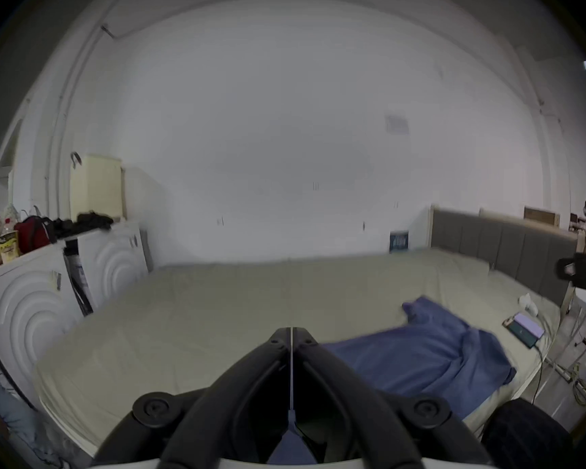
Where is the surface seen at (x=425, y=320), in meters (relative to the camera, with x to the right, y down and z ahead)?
(0.411, 0.261, 0.464)

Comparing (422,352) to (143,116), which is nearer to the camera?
(422,352)

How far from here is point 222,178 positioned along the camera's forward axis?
1191mm

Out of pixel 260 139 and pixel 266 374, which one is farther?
pixel 260 139

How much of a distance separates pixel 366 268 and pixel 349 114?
1.057 meters

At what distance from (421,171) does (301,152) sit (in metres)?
0.961

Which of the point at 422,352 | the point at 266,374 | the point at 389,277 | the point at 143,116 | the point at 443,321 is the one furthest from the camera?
the point at 143,116

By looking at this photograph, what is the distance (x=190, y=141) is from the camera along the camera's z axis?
1.128m

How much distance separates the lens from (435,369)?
29.2cm

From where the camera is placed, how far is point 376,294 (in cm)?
68.9

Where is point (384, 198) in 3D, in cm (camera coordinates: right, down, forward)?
(66.4, -26.6, 128.9)

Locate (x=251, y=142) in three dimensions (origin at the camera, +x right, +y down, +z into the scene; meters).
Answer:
(-0.272, -0.608, 1.166)

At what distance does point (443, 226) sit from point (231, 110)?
5.578 ft

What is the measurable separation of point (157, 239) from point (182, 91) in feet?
3.786

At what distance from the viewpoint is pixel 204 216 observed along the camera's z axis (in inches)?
48.20

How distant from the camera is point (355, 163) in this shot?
123.5 centimetres

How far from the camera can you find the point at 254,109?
1.127m

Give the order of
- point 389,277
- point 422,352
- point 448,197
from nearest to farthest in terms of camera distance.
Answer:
point 422,352
point 389,277
point 448,197

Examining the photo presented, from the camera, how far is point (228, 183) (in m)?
1.200

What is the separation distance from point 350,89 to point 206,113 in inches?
41.48

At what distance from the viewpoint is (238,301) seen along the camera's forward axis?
0.697 metres

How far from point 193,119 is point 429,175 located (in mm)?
1846

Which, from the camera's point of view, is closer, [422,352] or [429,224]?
[422,352]
